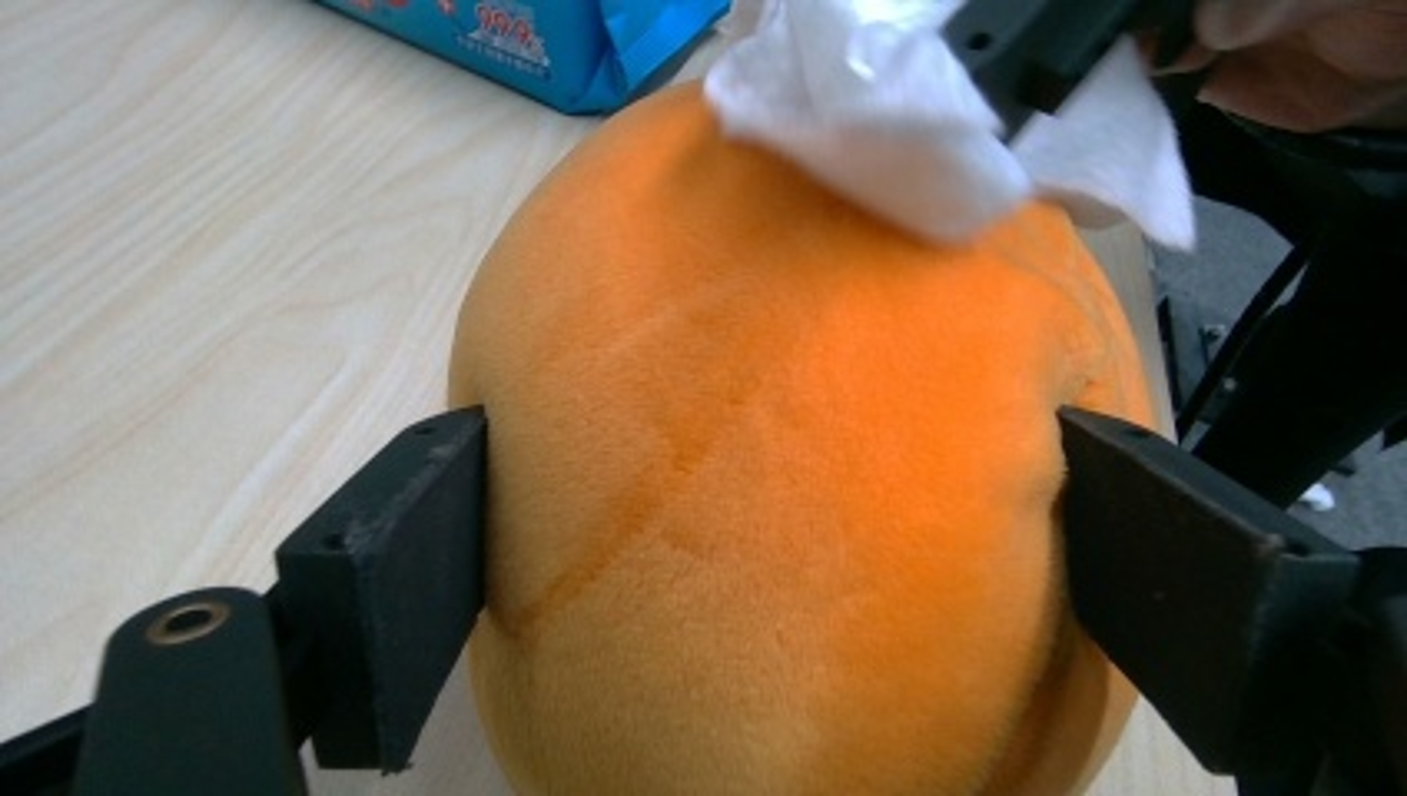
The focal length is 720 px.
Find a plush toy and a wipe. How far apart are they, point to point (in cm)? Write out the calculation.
Plush toy: at (768, 376), depth: about 7.6 cm
Wipe: at (837, 84), depth: about 7.9 cm
Gap across the image: about 3.3 cm
Depth gap = 7.9 - 7.6 = 0.3 cm
Distance = sqrt(gap across the image^2 + depth gap^2) = sqrt(3.3^2 + 0.3^2) = 3.3 cm
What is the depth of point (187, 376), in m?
0.17
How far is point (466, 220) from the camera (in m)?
0.22
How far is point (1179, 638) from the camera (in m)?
0.07
